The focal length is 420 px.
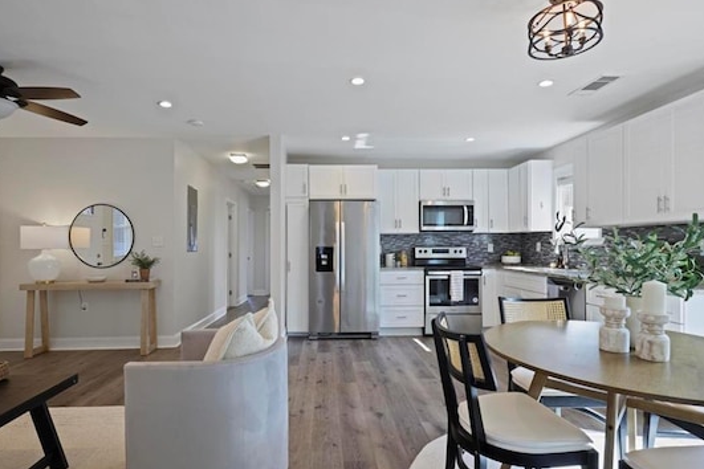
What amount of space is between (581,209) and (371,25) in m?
3.13

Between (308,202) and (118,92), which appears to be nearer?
(118,92)

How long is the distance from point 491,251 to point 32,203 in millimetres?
5832

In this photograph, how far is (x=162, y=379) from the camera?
5.31 feet

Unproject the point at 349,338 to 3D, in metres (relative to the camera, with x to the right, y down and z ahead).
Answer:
(-0.04, 1.31, 5.21)

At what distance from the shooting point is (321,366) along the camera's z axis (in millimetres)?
4008

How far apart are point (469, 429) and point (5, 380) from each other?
229cm

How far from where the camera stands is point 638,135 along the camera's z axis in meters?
3.59

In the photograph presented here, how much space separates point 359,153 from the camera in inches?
224

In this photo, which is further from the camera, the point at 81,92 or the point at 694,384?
the point at 81,92

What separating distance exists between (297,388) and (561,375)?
2.38m

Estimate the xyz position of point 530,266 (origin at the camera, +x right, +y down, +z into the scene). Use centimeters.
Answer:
(228, 42, 546)

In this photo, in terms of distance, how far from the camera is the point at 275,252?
15.1 feet

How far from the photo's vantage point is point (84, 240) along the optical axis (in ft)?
14.9

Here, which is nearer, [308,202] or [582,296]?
[582,296]

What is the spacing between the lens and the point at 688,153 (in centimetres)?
313

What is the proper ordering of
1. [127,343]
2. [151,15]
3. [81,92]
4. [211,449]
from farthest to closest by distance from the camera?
[127,343], [81,92], [151,15], [211,449]

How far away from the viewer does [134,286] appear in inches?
170

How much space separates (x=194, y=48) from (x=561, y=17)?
2.05 m

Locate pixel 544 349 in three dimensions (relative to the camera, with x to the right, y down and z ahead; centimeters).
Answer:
(78, 47, 174)

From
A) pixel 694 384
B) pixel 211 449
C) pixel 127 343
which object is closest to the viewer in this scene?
pixel 694 384

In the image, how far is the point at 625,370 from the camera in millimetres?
1494

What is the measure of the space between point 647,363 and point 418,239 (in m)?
4.40
